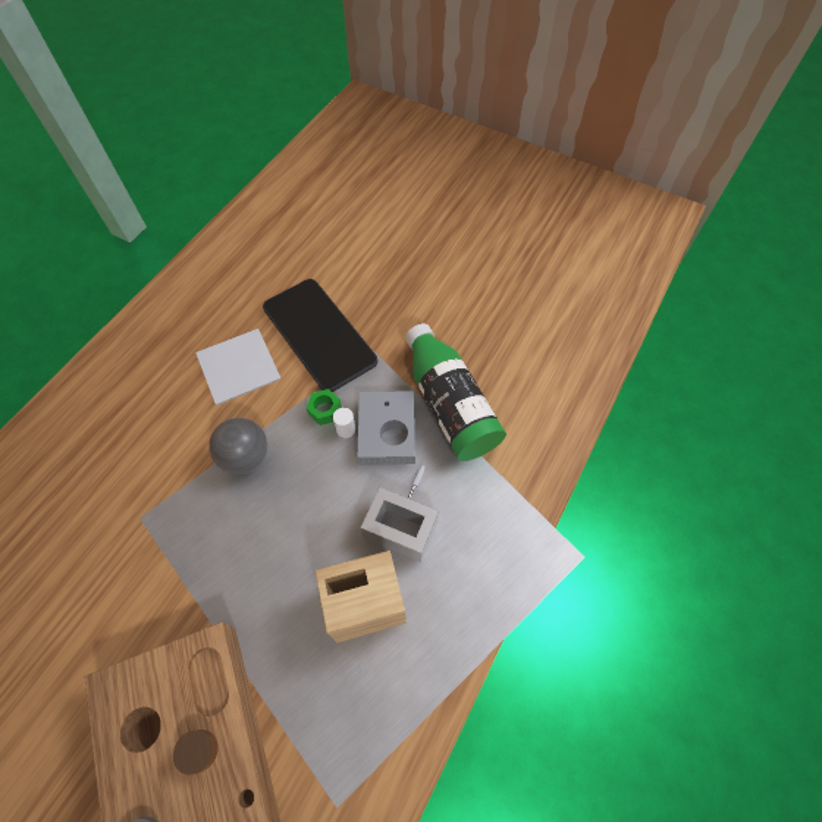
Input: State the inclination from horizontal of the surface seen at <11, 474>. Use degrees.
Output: 0
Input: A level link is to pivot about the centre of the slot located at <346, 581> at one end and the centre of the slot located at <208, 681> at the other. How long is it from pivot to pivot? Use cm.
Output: 13
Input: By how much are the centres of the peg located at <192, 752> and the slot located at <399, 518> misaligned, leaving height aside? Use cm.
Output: 24
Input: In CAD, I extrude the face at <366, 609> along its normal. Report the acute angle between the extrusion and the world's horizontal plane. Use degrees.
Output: 90
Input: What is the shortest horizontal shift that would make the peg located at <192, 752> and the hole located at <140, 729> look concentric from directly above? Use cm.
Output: 5
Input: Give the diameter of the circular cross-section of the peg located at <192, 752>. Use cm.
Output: 3
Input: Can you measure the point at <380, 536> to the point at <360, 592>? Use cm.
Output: 7
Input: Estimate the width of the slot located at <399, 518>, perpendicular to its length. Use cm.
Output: 2
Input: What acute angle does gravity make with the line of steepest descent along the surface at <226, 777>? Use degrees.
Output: 90
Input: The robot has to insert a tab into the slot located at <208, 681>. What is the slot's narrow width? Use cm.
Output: 3
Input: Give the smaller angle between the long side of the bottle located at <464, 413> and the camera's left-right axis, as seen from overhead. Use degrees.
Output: 65
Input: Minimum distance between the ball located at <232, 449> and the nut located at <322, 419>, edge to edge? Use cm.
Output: 5
